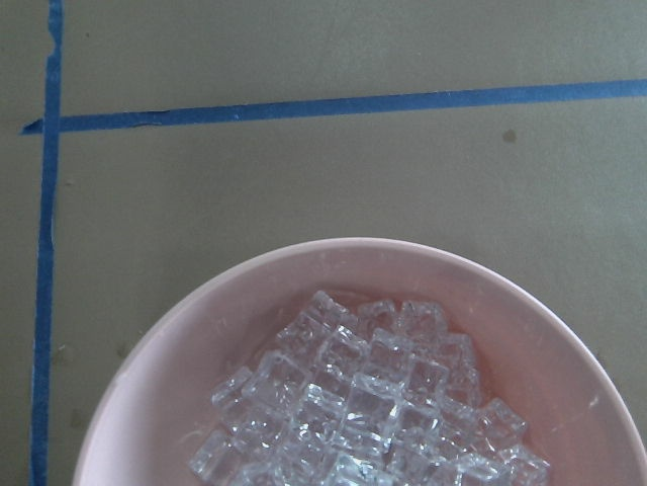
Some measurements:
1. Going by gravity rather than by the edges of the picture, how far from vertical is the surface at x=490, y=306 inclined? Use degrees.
14
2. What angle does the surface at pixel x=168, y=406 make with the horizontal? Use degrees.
74
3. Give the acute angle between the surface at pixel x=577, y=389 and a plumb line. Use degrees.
15
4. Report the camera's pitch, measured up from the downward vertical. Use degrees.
7
